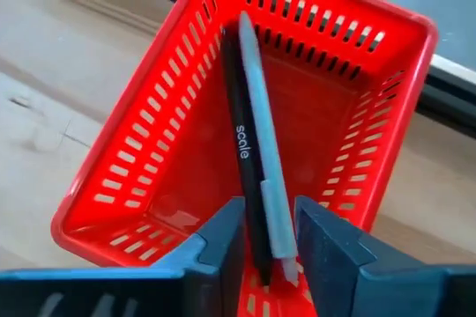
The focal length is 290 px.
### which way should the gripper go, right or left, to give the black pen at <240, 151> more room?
right

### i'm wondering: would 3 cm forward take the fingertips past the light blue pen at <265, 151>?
no

